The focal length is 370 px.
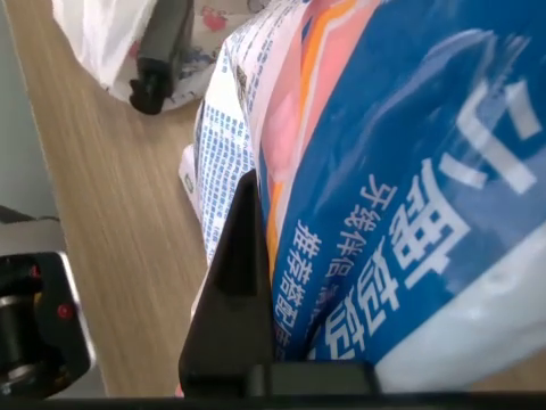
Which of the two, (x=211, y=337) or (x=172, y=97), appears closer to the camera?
(x=211, y=337)

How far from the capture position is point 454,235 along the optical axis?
0.047m

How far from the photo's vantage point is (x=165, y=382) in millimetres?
299

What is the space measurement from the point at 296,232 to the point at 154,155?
327 millimetres

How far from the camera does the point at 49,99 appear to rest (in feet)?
1.181

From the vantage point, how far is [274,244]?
0.076m

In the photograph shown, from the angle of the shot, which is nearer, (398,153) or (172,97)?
(398,153)

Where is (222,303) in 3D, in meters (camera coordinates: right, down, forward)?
(-0.011, 0.021, 0.078)

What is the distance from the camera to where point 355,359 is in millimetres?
63

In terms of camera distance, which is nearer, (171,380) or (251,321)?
(251,321)

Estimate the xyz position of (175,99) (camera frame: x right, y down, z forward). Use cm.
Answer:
(-10.3, -11.1, 38.7)

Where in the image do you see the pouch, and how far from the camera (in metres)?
(425,195), 0.049 metres

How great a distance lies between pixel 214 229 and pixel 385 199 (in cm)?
9.2

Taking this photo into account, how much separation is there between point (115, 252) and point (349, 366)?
30.5 centimetres

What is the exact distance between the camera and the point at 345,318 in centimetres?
6.7

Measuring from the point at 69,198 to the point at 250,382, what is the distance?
0.327 metres

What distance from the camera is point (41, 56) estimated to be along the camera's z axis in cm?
37.5

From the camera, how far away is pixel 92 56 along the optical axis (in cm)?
34.4
